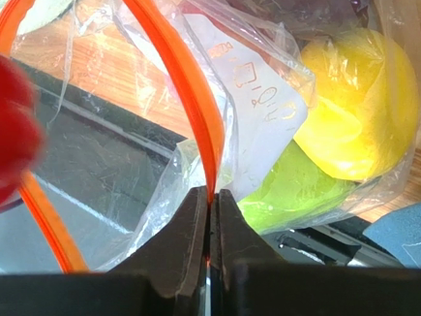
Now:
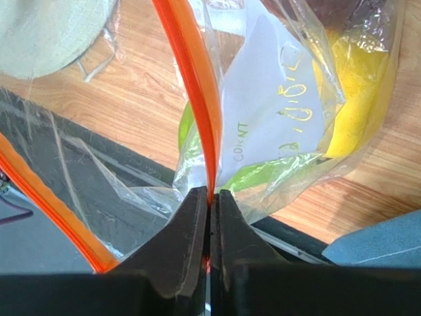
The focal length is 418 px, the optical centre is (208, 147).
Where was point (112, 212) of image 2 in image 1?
[118, 187]
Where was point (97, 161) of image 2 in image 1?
[100, 130]
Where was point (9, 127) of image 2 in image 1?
hidden
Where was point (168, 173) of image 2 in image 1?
[179, 140]
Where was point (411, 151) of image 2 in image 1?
out of view
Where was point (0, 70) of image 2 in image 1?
out of view
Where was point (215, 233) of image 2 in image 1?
on the gripper
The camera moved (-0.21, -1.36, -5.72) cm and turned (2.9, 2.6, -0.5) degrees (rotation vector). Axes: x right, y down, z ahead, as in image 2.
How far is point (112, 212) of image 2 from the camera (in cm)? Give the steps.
In image 1: (118, 187)
Lens distortion: small
With the camera's turn undone = (118, 187) rotated by (-2.9, -2.6, 0.5) degrees = (97, 208)
Shift in x = 97 - 112 = -15 px
Pixels from centre = 97 - 208 = -111 px
Depth = (focal length × move right - pixels from centre × move ahead) / shift = (418 × (-0.21) - (-111) × (-5.72)) / (-15) = (-87.78 - 634.92) / (-15) = -722.7 / (-15) = 48.2 cm
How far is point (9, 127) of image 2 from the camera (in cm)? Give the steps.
In image 1: hidden, so can't triangulate
Estimated depth ≈ 50.3 cm
